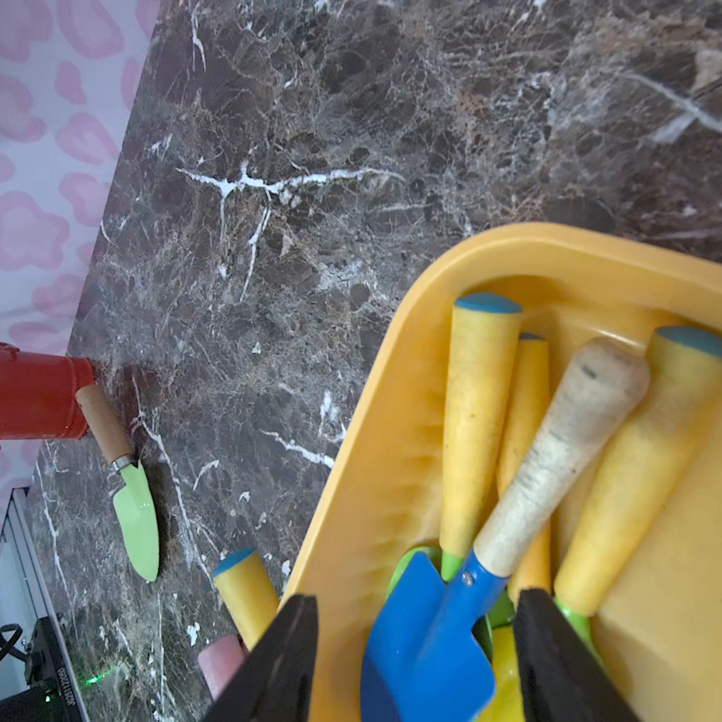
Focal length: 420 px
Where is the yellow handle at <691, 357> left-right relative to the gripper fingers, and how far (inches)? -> 3.3 inches to the right.
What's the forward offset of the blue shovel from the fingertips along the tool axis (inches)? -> 1.8 inches.
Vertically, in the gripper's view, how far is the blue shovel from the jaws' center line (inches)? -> 4.2 inches down.
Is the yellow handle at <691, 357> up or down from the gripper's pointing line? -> Up.
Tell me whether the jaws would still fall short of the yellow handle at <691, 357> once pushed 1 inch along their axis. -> Yes.
